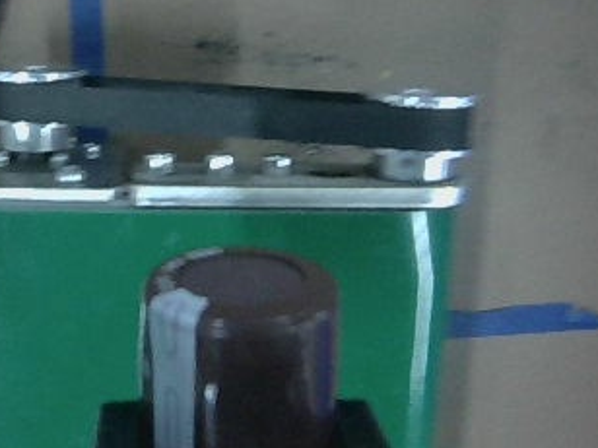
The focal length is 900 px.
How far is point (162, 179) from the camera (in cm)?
19.6
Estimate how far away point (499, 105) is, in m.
0.26
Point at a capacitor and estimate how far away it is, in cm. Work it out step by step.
Pixel: (241, 322)
Endpoints: (152, 418), (332, 418)
Size in the image = 332 - 152 = 180 px
Physical size ≈ 2.6 cm
Distance from the camera = focal length * physical size / size in the image = 900 * 2.6 / 180 = 13.0 cm
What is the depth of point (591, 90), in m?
0.26
